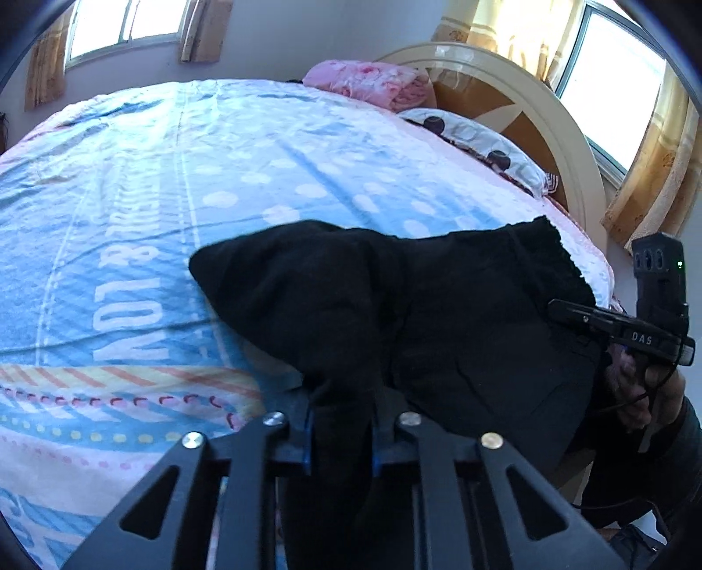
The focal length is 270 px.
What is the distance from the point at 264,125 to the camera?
1.202 ft

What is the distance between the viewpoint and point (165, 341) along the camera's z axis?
0.386 ft

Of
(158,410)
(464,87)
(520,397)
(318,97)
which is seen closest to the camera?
(158,410)

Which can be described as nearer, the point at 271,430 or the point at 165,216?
the point at 271,430

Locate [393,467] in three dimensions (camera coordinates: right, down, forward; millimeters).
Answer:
(14, 46, 63)

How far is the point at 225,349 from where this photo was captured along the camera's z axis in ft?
0.425

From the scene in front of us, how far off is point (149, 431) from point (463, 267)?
20.7cm

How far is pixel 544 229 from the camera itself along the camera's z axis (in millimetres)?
186

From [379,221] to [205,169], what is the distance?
7.60 inches

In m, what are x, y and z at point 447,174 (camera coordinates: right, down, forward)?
(0.198, -0.238, 0.441)

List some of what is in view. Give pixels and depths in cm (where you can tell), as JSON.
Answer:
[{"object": "pink quilt", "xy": [373, 86], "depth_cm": 90.4}, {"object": "spotted pillow", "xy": [478, 144], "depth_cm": 71.5}, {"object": "bed", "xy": [130, 211], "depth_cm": 16.4}, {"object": "curved headboard", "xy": [549, 113]}]

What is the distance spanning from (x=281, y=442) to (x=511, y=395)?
136mm

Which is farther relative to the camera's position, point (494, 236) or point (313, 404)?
point (494, 236)

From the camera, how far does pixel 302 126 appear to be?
1.321 feet

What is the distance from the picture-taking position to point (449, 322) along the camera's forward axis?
15.3 centimetres

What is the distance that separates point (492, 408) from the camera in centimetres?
12.6

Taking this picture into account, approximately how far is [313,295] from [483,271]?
0.129 m

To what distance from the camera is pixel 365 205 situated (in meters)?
0.254
